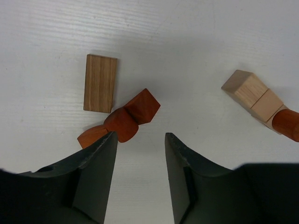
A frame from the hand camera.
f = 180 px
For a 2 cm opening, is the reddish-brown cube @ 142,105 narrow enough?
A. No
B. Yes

A

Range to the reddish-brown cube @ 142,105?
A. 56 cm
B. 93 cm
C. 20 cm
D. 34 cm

C

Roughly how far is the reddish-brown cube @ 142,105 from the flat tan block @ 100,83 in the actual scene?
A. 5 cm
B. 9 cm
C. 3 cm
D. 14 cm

A

